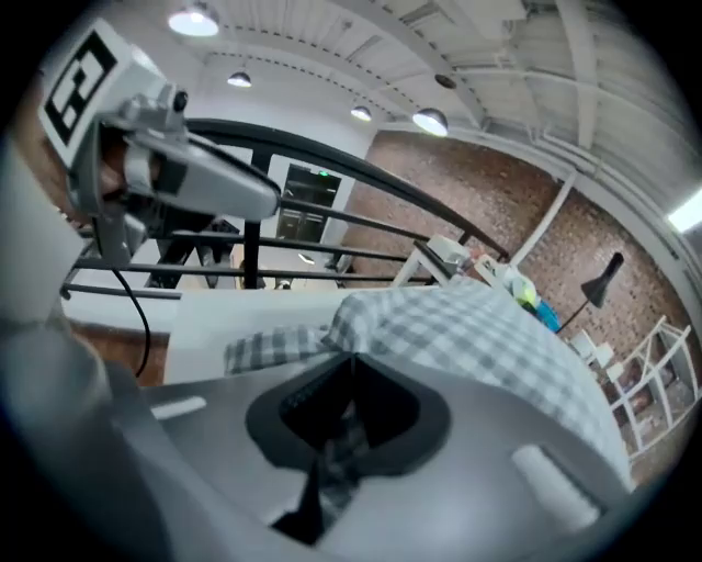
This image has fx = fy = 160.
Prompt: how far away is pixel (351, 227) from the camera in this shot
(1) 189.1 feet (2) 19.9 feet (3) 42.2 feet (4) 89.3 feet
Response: (2)

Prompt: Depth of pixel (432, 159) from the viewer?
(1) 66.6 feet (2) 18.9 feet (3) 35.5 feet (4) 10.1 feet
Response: (4)

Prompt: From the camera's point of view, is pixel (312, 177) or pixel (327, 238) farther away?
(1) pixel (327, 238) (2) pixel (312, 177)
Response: (1)

